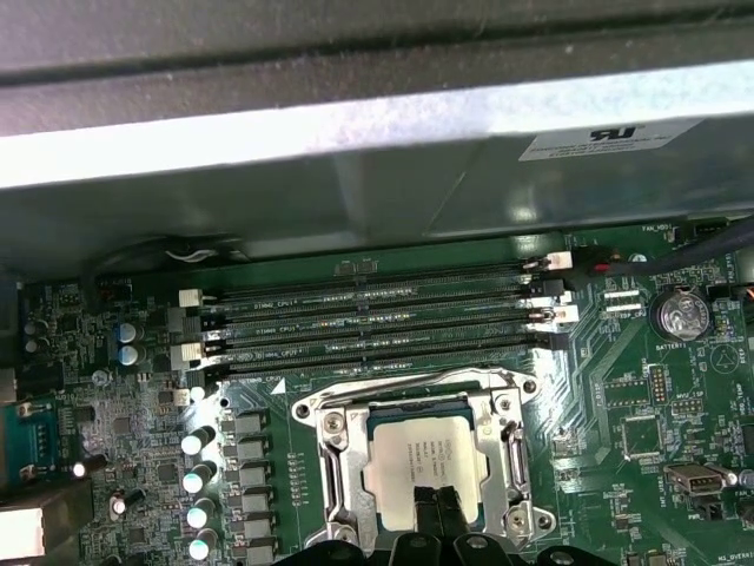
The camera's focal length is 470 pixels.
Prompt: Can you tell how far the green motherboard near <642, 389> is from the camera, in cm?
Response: 19.5 centimeters

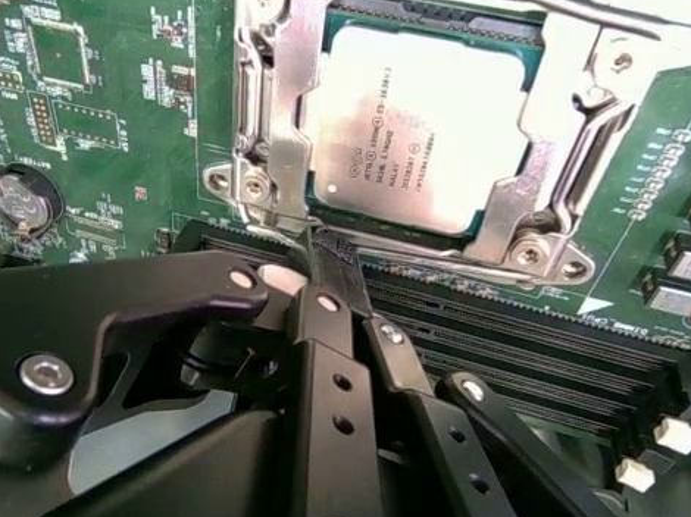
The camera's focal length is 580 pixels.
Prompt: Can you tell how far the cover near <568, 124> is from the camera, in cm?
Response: 11.6 centimeters

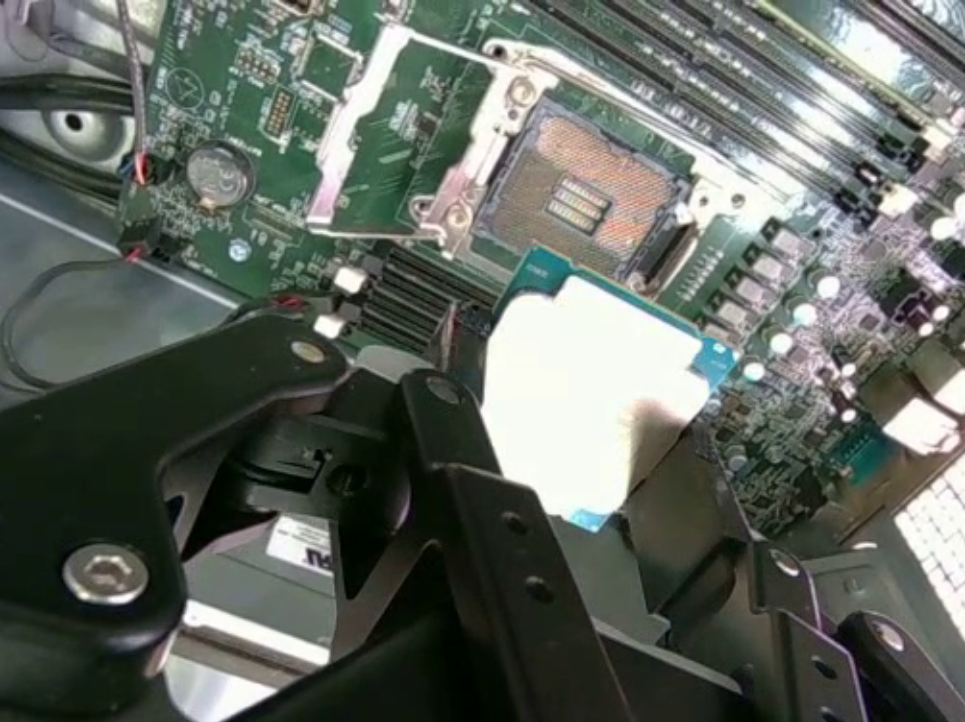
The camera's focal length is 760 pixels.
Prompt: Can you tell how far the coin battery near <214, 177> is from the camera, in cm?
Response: 25.8 centimeters

